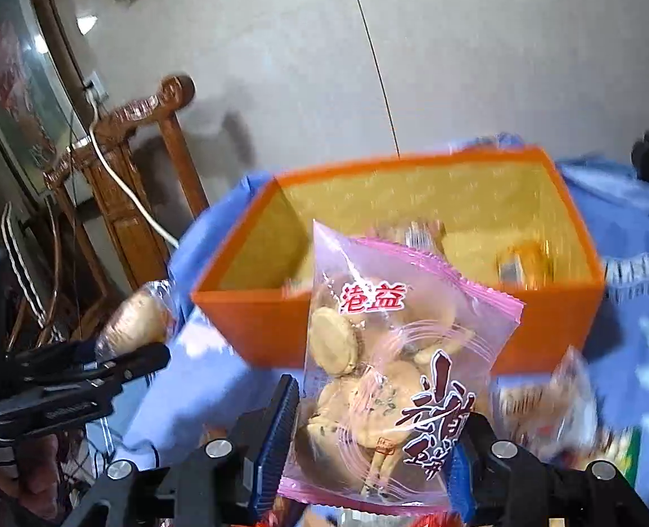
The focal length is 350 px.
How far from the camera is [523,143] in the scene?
0.45 meters

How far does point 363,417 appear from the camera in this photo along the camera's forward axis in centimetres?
8.6

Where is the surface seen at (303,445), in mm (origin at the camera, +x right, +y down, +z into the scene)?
(-8, 55, 95)

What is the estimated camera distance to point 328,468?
89 mm

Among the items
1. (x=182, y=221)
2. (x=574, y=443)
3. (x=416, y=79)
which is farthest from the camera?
(x=182, y=221)

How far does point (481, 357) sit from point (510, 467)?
31 millimetres

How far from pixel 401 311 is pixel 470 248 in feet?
1.12

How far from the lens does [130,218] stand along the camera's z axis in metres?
0.69

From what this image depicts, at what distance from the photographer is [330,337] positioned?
0.332 ft

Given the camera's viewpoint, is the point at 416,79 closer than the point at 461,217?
No

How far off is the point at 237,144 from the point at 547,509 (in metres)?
0.71

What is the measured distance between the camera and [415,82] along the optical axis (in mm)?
462

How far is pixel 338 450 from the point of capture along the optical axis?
0.289ft

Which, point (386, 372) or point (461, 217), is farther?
point (461, 217)

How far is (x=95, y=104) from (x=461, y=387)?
3.120 ft

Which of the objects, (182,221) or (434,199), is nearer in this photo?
(434,199)

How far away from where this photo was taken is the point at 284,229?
456 mm

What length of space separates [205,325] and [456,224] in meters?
0.36

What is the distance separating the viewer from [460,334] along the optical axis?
0.09 m

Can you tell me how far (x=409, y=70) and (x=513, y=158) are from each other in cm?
22.6

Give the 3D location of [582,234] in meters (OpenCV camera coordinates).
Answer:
(0.194, -0.027, 0.210)

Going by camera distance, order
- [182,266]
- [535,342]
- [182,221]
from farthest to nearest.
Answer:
[182,221] > [182,266] > [535,342]

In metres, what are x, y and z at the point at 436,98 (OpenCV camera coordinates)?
(0.163, -0.257, 0.468)
